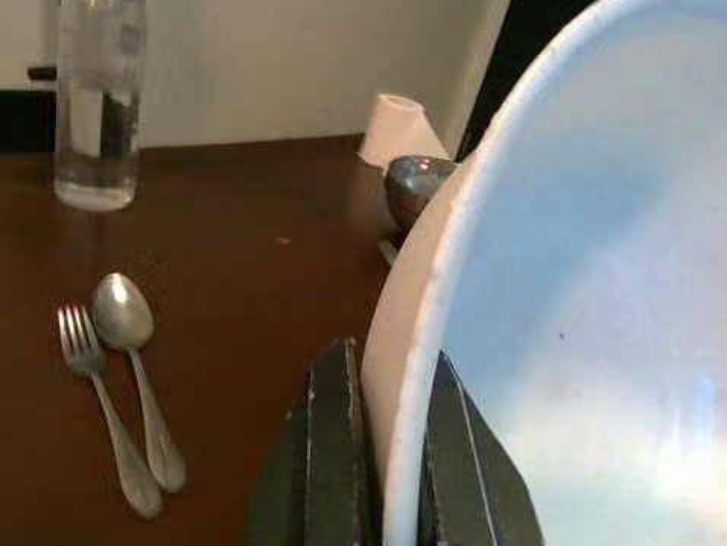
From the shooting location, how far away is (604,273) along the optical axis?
143 millimetres

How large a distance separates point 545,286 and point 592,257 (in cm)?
1.4

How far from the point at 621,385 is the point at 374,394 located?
8.9cm

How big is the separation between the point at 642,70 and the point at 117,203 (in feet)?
1.79

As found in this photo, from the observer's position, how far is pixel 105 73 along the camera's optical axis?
51.5 centimetres

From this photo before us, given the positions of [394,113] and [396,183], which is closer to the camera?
[396,183]

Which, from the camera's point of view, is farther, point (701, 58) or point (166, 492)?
point (166, 492)

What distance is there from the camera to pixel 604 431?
0.475ft

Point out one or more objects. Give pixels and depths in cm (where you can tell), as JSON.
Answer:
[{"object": "spoon", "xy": [149, 405], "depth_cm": 36.9}, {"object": "clear water bottle", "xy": [101, 75]}, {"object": "fork", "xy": [104, 402], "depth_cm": 35.8}]

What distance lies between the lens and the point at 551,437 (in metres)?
0.14

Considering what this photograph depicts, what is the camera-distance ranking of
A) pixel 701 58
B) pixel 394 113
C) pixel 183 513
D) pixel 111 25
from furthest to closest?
pixel 394 113 → pixel 111 25 → pixel 183 513 → pixel 701 58

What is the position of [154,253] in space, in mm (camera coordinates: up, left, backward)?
(17, 181, -530)

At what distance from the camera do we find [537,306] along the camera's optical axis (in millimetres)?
136

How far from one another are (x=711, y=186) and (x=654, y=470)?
65 millimetres

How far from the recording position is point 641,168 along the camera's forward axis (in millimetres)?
132

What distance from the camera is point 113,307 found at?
41.3 cm

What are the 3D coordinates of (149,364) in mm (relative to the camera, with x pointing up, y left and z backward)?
(-60, 141, -402)

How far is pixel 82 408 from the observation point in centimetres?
35.2
